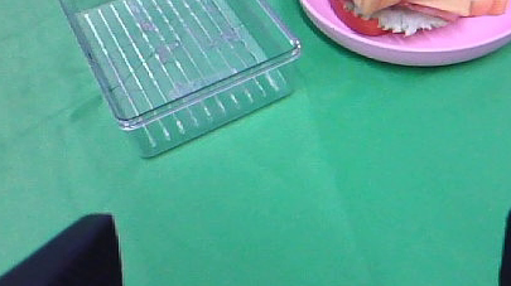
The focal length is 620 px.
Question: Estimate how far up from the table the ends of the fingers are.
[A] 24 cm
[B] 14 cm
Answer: [A]

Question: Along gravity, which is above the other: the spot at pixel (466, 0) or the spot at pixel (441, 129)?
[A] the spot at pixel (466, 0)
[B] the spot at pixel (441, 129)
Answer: [A]

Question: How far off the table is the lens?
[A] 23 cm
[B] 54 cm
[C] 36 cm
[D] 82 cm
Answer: [C]

